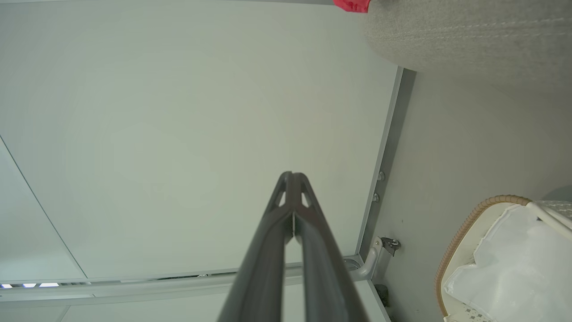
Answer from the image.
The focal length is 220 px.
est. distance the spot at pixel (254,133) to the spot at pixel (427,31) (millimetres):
543
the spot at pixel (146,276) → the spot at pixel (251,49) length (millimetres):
985
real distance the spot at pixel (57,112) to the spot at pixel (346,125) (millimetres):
839
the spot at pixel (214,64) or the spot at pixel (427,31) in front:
spot at pixel (427,31)
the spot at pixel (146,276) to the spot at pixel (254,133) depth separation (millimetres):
231
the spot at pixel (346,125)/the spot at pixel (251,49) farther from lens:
spot at pixel (346,125)
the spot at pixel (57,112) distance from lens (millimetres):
571
